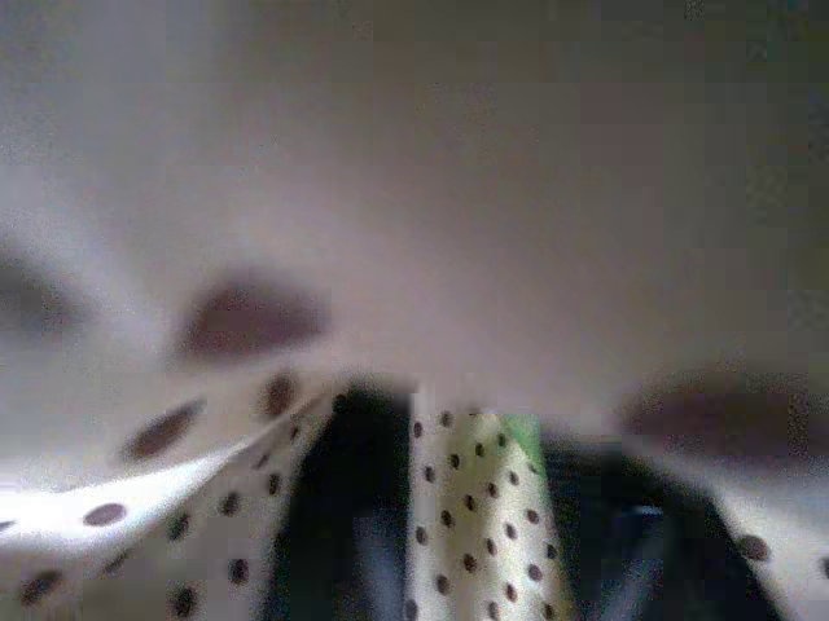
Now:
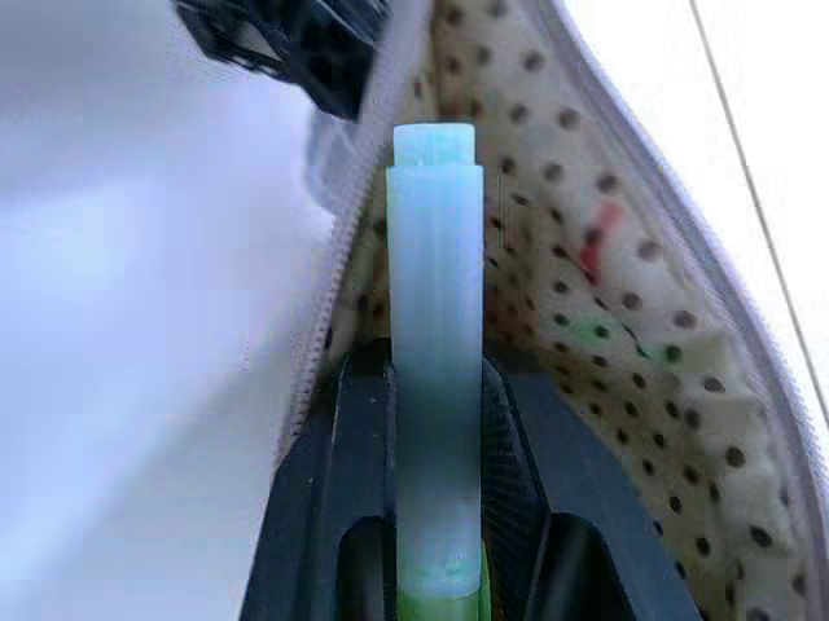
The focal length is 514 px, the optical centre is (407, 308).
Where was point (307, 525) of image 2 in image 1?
on the gripper
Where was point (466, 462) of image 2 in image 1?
moved
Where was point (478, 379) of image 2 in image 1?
moved
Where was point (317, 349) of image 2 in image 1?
moved
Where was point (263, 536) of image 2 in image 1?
on the gripper
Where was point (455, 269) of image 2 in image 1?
moved
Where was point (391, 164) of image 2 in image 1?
moved
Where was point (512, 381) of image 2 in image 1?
on the gripper
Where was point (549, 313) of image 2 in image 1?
moved
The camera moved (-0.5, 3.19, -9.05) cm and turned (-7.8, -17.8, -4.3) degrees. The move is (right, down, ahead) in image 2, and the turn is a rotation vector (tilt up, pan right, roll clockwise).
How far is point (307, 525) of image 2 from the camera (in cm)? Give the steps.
In image 1: it moves with the camera, so can't triangulate
Depth ≈ 5.8 cm
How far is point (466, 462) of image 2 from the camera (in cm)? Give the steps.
In image 1: it moved, so can't triangulate
Depth ≈ 8.4 cm
